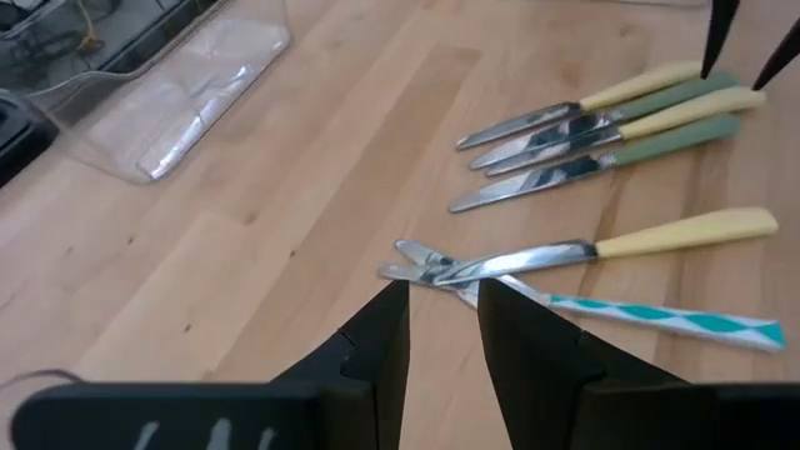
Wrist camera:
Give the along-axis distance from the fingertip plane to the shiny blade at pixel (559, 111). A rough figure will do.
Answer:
25 cm
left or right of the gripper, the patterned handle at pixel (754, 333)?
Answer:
right
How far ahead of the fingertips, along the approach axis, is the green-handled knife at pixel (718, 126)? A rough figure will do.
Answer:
21 cm
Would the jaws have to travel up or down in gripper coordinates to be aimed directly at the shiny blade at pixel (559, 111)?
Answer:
up
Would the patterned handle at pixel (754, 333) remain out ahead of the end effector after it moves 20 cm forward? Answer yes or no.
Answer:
no
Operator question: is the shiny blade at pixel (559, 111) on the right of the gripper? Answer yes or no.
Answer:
yes
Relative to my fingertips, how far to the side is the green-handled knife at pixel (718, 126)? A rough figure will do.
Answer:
right by 22 cm
